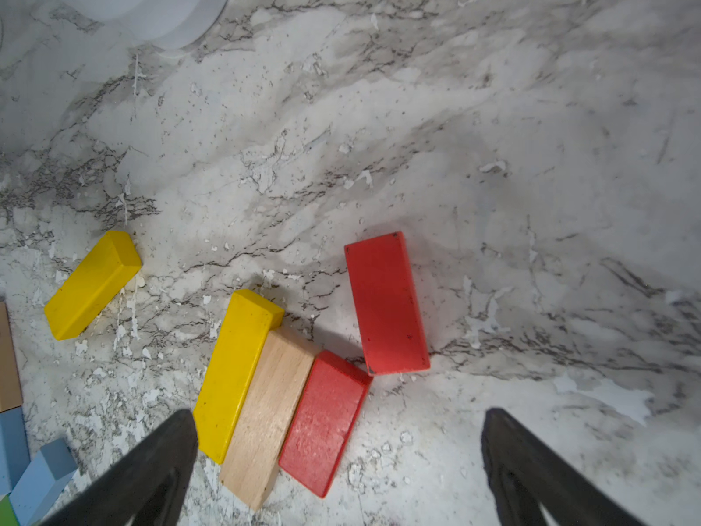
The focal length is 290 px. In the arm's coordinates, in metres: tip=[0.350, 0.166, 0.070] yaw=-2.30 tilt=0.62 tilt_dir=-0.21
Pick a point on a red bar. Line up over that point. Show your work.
Red bar: pixel (394, 344)
Where the gripper would land: (368, 379)
Error right in the image ≈ 0.014 m
Error up in the image ≈ 0.018 m
Image right, in the arm's axes = (cos(yaw), sin(yaw)) = (cos(-2.30), sin(-2.30)) = (-0.666, -0.746)
Image up, in the arm's axes = (-sin(yaw), cos(yaw)) = (0.746, -0.666)
Move = error right × image right + error up × image up = 0.014 × (-0.666, -0.746) + 0.018 × (0.746, -0.666) = (0.004, -0.022) m
Goal = tip + move = (0.350, 0.166) + (0.004, -0.022) = (0.354, 0.144) m
Distance to move = √(0.004² + (-0.022)²) = 0.022 m
Lined up already (within 0.02 m)? 0.022 ≥ 0.02, so no
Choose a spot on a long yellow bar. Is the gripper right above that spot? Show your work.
Long yellow bar: pixel (254, 316)
Where the gripper would land: (368, 379)
Error right in the image ≈ -0.064 m
Error up in the image ≈ 0.026 m
Image right, in the arm's axes = (cos(yaw), sin(yaw)) = (cos(-2.30), sin(-2.30)) = (-0.666, -0.746)
Image up, in the arm's axes = (-sin(yaw), cos(yaw)) = (0.746, -0.666)
Move = error right × image right + error up × image up = -0.064 × (-0.666, -0.746) + 0.026 × (0.746, -0.666) = (0.062, 0.030) m
Goal = tip + move = (0.350, 0.166) + (0.062, 0.030) = (0.412, 0.196) m
Distance to move = √(0.062² + 0.030²) = 0.069 m
Lined up (within 0.02 m)? 0.069 ≥ 0.02, so no
